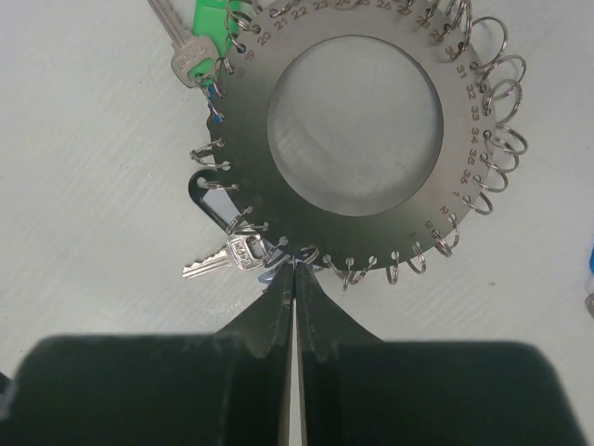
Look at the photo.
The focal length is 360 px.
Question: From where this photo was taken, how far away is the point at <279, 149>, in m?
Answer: Approximately 0.194 m

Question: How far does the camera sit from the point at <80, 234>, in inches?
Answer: Approximately 8.2 in

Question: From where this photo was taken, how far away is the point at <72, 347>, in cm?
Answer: Approximately 3.3 cm

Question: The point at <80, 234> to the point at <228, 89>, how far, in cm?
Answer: Approximately 12.2 cm

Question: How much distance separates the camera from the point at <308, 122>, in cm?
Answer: Approximately 19.0 cm

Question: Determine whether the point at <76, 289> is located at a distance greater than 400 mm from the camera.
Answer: No

